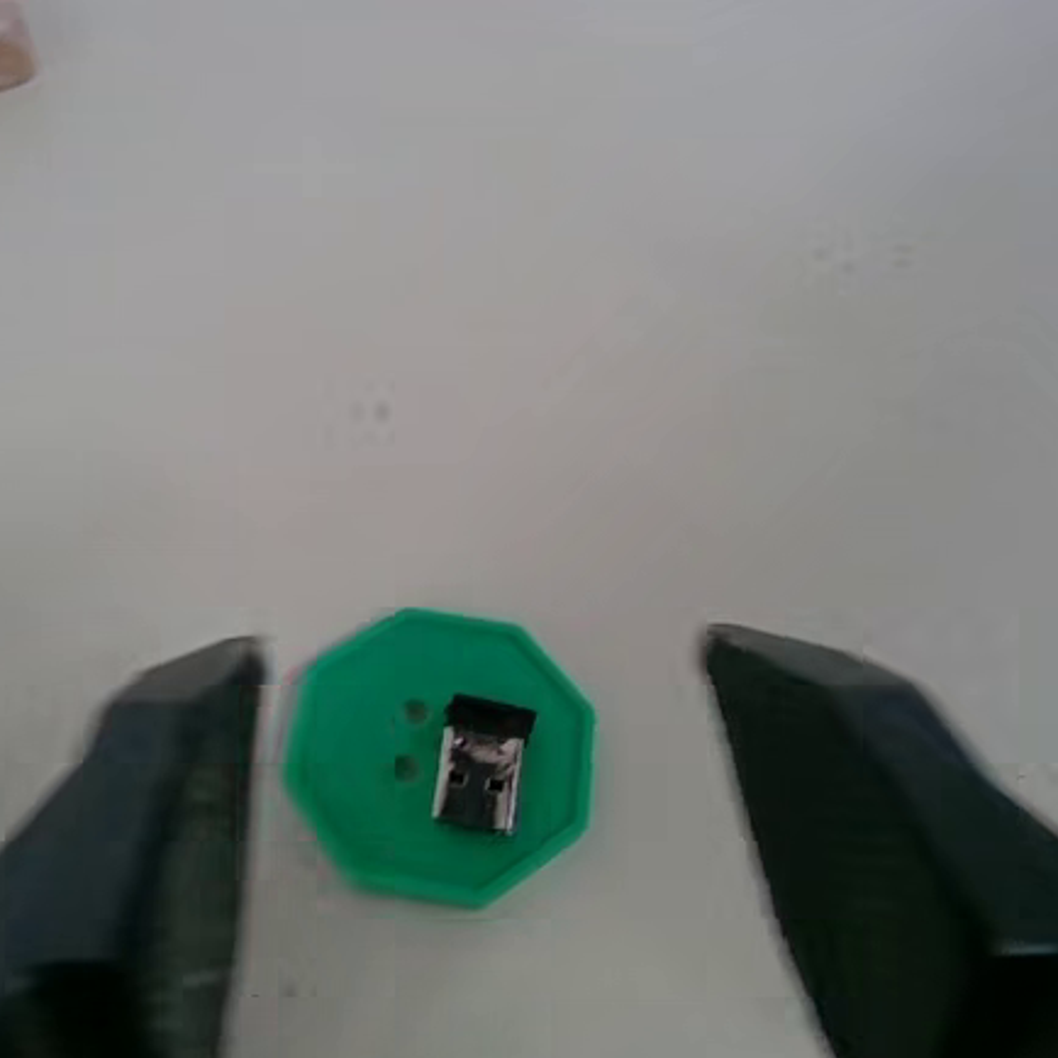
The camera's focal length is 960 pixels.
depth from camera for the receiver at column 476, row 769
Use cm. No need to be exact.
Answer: 14
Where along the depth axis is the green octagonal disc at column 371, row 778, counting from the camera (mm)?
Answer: 144
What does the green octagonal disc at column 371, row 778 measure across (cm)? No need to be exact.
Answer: 5
